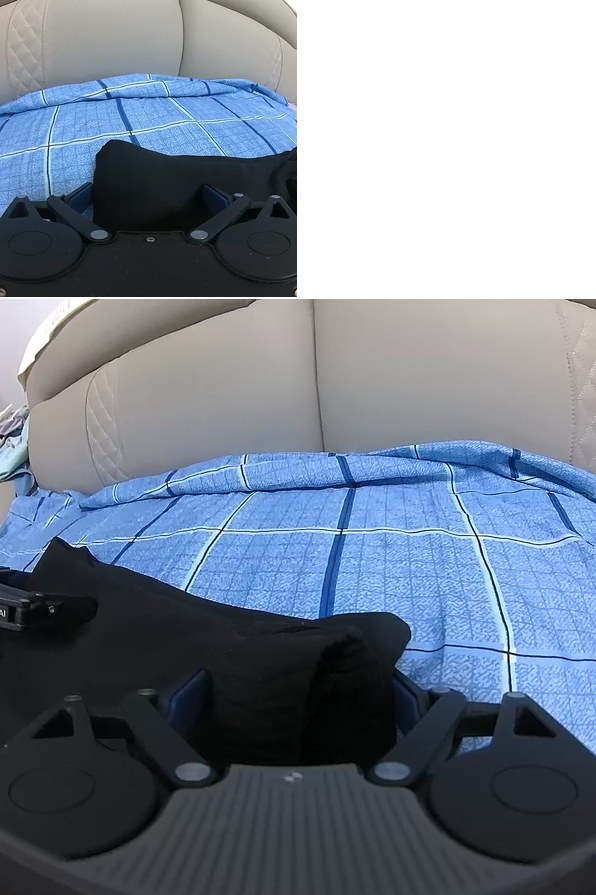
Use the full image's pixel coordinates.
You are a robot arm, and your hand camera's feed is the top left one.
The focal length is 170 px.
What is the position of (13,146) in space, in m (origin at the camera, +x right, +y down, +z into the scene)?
(-0.182, -0.002, 0.178)

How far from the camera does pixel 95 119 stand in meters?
0.230

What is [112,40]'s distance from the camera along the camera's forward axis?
26.8 centimetres

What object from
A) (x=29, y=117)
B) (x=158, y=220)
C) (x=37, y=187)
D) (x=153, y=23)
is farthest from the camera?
(x=153, y=23)

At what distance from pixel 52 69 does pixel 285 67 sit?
2.273 feet

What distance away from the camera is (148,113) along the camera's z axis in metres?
0.253

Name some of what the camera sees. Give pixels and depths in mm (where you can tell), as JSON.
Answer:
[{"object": "beige padded backrest", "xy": [105, 45], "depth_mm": 268}, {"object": "black pants", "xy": [162, 178]}, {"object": "blue checked sheet", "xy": [71, 127], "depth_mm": 212}]

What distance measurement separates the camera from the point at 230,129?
0.820ft

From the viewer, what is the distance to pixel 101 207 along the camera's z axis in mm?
121

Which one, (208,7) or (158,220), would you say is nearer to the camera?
(158,220)

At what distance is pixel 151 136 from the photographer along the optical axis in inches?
8.47

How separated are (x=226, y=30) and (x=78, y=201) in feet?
1.520

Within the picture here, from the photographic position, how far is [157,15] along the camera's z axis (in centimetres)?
27.6

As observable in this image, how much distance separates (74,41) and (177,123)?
23.2 cm

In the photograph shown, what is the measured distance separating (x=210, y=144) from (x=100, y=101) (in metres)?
0.185

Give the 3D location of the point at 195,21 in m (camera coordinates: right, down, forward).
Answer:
(0.108, -0.294, 0.309)

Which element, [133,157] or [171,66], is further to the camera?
[171,66]

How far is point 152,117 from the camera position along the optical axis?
0.248m
